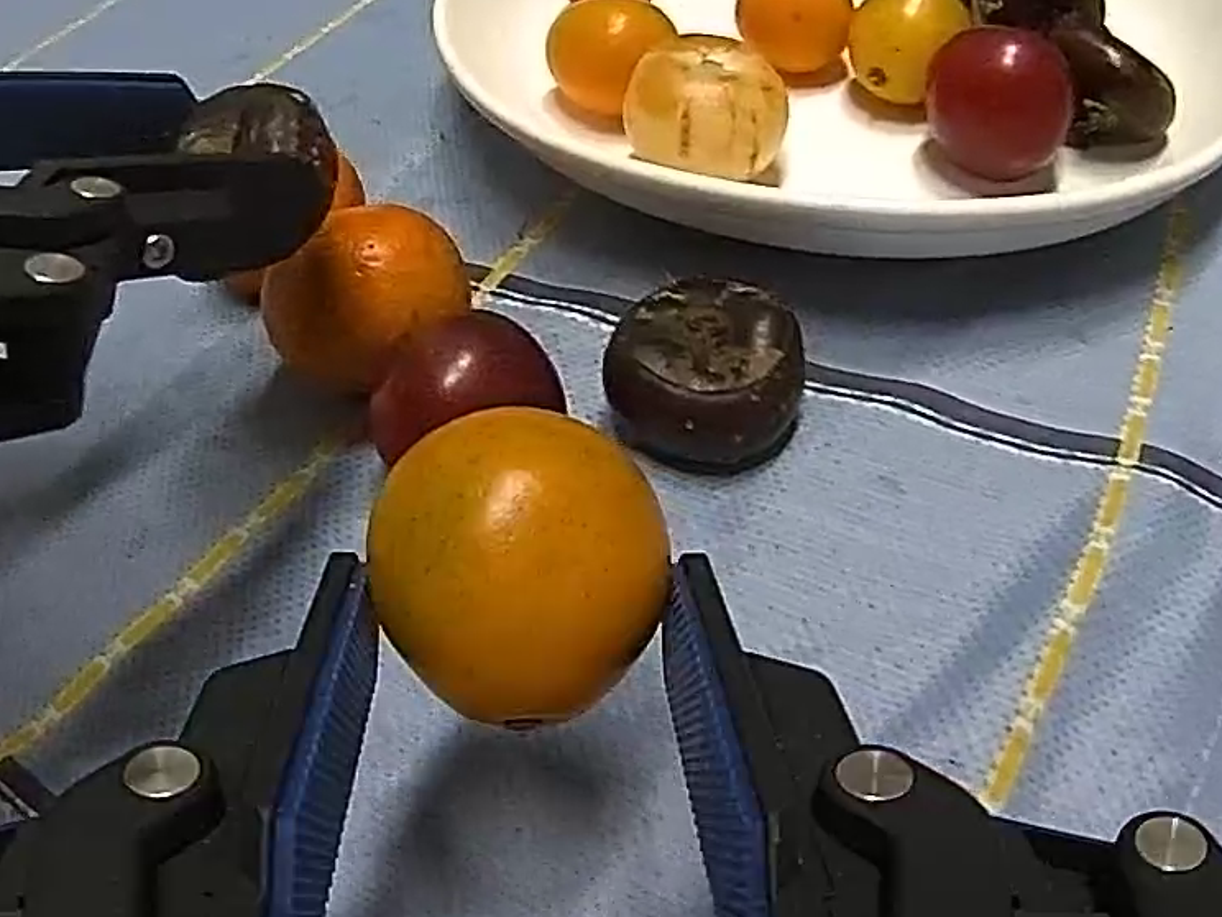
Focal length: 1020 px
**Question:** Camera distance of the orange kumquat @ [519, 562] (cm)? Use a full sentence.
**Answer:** From the viewpoint of this photo, the orange kumquat @ [519, 562] is 10.2 centimetres away.

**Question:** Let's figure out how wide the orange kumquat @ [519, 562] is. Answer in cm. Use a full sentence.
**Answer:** The width across the orange kumquat @ [519, 562] works out to 3.5 centimetres.

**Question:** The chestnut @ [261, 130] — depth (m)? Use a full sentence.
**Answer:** The camera is separated from the chestnut @ [261, 130] by 0.175 metres.

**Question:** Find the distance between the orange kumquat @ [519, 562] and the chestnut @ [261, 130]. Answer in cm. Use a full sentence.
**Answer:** Measured point to point, the orange kumquat @ [519, 562] and the chestnut @ [261, 130] are 10.5 centimetres apart.

